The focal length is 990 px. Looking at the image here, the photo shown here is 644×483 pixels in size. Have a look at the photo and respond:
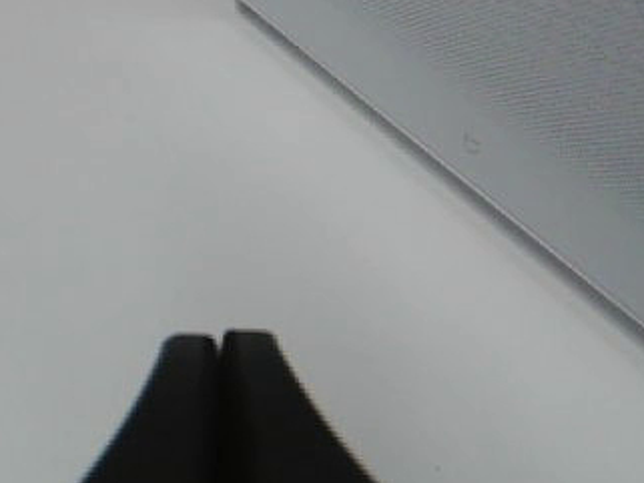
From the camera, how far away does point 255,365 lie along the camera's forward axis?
0.355 feet

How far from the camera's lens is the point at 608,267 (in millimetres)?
411

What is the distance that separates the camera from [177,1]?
54.9 cm

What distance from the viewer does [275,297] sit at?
0.43 meters

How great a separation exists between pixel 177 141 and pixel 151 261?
7.3 cm

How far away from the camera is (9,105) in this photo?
501mm

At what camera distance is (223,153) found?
48.0 centimetres

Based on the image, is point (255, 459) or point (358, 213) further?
point (358, 213)

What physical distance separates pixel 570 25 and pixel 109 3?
0.29 m

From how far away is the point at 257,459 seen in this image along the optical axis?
90mm

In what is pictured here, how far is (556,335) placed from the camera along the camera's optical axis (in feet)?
1.38

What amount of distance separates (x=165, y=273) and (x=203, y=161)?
0.220 ft

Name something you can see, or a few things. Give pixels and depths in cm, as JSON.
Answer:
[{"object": "microwave door", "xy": [578, 11], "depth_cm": 34.1}]

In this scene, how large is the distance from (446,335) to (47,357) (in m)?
0.17

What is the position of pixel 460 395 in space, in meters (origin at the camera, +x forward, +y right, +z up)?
(0.404, 0.053, -0.060)

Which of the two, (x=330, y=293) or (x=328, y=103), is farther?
(x=328, y=103)

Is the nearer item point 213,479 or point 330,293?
point 213,479

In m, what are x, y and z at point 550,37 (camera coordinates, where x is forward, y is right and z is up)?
(0.358, 0.081, 0.073)
